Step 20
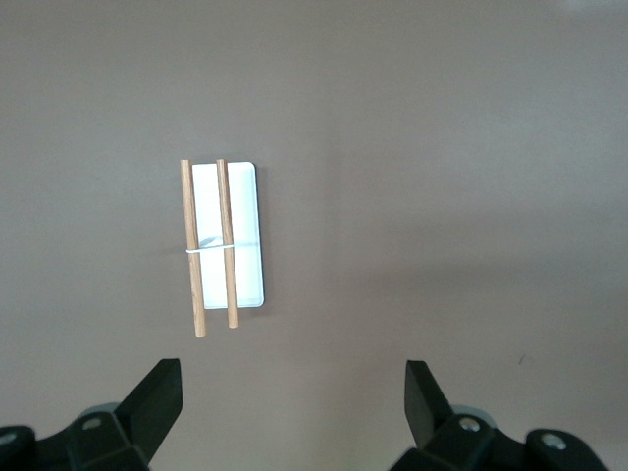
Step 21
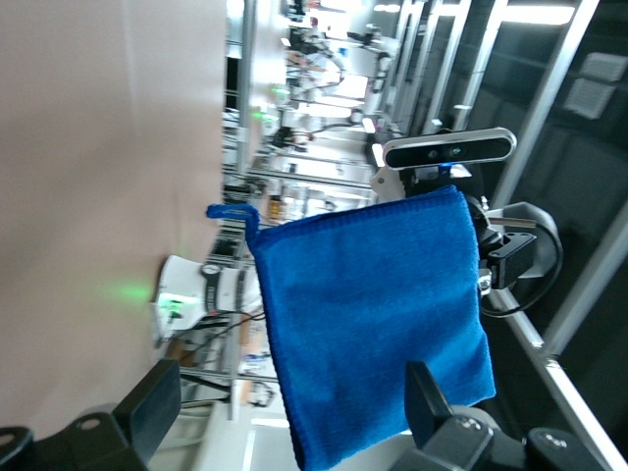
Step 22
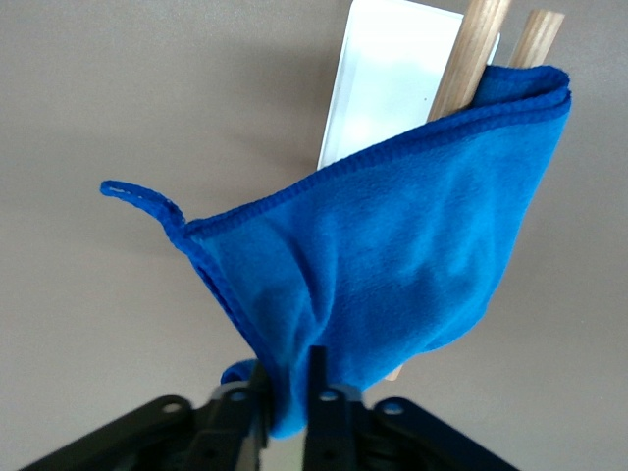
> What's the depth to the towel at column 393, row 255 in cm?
14.9 centimetres
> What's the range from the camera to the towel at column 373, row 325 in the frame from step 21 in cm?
20.7 centimetres
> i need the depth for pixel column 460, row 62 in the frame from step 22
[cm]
15.2 centimetres
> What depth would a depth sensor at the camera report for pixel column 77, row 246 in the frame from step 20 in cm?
63.8 centimetres
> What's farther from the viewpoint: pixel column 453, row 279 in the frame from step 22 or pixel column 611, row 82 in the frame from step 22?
pixel column 611, row 82 in the frame from step 22
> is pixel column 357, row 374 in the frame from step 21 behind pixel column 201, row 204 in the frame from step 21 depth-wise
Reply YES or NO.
NO
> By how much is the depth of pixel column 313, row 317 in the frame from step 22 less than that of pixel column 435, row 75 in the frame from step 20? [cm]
47.4 centimetres
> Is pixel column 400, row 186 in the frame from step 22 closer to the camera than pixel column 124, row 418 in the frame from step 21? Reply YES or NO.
NO
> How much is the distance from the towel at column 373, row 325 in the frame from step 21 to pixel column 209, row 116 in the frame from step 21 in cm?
119.4 centimetres
